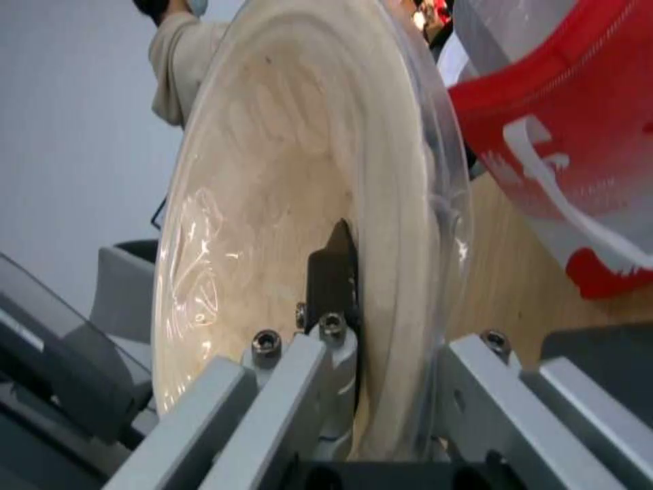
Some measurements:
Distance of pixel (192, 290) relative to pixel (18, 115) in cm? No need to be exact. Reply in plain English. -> Straight-line distance, pixel (18, 115) to pixel (192, 290): 315 centimetres.
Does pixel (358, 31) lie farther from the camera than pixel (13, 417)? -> No.
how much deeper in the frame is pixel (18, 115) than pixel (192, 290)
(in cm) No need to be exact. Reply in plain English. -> The distance from the camera to pixel (18, 115) exceeds that to pixel (192, 290) by 217 centimetres.
